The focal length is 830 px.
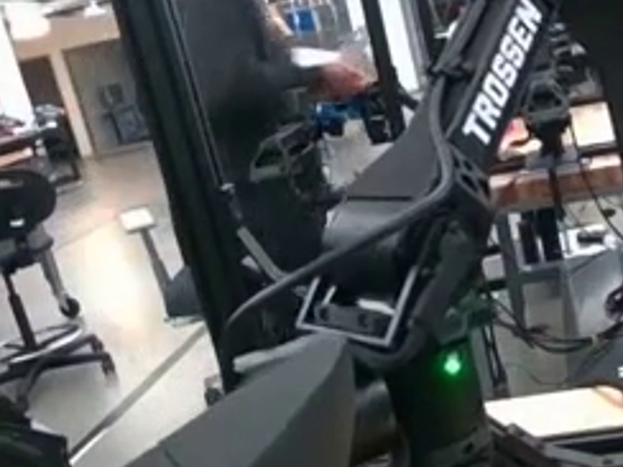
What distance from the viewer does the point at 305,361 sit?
9.0cm

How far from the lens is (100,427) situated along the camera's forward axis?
315.2 centimetres

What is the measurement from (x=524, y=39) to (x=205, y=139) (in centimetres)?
28.5

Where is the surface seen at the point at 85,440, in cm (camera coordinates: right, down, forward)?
(-77.4, 72.8, 307.5)

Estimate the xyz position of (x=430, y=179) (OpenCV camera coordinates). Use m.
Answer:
(0.058, -0.026, 0.390)

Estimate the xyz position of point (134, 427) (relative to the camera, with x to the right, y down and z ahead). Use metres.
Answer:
(-0.612, 0.691, 3.083)

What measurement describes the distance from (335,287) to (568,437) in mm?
383

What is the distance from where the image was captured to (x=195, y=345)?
12.138 ft

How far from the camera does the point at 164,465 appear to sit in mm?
69

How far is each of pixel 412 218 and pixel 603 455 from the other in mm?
361

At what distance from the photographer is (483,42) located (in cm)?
43.1

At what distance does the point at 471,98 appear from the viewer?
0.414m

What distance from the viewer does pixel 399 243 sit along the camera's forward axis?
384 millimetres

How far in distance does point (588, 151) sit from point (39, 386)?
8.951ft

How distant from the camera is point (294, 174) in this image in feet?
6.502

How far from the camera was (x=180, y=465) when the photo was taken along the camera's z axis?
7.1 cm
